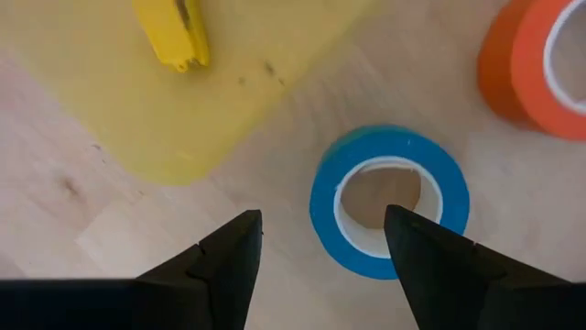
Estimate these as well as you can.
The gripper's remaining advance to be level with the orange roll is 0.6 centimetres.
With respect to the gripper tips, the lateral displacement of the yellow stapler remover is 5.8 centimetres to the left.
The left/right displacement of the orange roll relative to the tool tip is 6.9 centimetres to the right.
